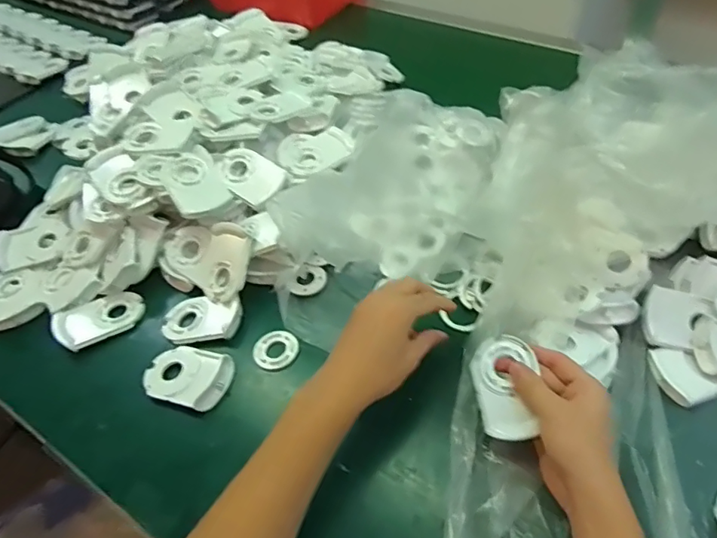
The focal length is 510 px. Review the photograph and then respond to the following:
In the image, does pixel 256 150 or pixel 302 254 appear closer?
pixel 302 254

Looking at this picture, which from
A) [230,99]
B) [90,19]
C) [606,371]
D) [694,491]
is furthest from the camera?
[90,19]

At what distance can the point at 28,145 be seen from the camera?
2.881ft

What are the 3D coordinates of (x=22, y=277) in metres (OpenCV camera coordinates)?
(-0.391, 0.011, 0.660)

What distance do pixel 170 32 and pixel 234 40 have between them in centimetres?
13.2

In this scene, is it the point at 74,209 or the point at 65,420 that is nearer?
the point at 65,420

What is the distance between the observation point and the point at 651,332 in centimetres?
45.8

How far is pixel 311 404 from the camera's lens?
1.296 ft

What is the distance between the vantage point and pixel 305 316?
556 mm

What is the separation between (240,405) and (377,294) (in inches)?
7.08

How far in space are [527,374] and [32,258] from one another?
60.5 cm

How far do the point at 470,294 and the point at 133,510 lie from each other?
365 mm

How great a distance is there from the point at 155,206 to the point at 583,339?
1.634ft

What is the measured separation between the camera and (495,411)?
40.9cm

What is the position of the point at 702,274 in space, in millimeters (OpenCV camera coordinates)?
(349, 6, 479)

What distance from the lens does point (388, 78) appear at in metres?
0.86

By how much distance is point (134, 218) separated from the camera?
648mm

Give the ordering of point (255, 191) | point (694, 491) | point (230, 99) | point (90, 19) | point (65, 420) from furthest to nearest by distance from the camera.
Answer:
point (90, 19), point (230, 99), point (255, 191), point (65, 420), point (694, 491)

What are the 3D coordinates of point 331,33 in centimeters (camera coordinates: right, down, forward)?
(-5.3, -51.7, 114.6)

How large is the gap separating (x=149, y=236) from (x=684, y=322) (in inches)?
22.97

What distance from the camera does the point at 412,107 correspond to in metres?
0.69

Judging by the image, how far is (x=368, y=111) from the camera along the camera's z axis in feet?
2.24
